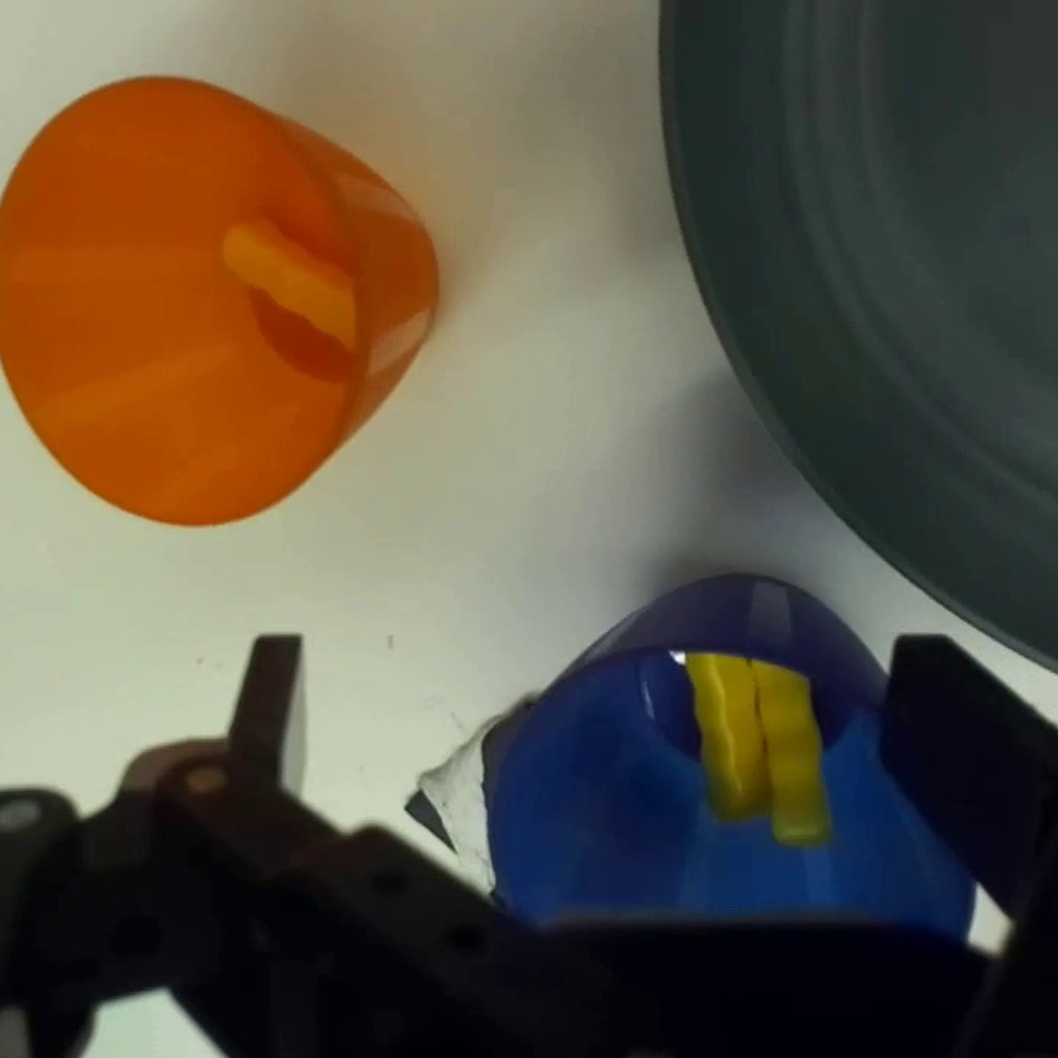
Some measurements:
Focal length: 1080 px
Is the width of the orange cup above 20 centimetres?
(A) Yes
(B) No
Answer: B
